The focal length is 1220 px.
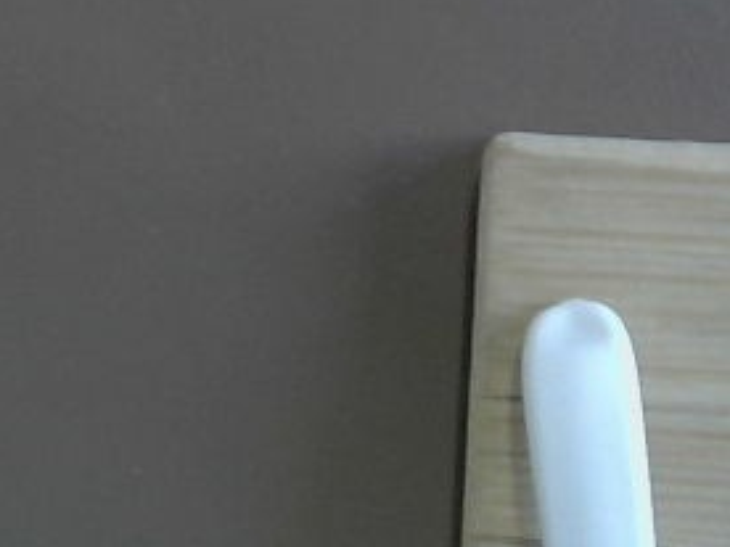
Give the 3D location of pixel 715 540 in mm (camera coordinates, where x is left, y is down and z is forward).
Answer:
(-55, 42, 192)

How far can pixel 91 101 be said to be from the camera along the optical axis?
21.4 cm

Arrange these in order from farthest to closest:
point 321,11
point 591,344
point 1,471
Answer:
point 1,471, point 321,11, point 591,344

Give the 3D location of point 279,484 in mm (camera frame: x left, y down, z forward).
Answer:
(15, 37, 220)

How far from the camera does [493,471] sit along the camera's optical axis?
0.642ft

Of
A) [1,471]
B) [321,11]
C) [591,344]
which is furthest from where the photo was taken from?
[1,471]

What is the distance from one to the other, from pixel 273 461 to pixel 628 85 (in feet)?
0.294

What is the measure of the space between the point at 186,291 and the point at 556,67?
2.95 inches

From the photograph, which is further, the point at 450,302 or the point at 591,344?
the point at 450,302

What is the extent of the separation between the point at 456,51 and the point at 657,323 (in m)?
0.056

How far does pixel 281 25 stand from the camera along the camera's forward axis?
0.680ft

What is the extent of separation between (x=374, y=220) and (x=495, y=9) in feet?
0.136

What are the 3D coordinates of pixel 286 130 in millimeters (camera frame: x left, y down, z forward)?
(13, -25, 210)

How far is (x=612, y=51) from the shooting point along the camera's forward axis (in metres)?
0.199

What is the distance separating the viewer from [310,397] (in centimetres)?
21.7

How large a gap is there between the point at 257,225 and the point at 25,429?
56 millimetres

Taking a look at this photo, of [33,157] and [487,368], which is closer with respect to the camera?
[487,368]

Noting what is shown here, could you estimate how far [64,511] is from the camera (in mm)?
227

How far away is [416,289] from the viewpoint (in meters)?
0.211

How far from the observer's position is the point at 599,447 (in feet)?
0.592

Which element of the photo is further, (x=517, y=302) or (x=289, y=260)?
(x=289, y=260)

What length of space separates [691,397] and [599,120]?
0.158ft

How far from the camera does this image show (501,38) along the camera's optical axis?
0.202m
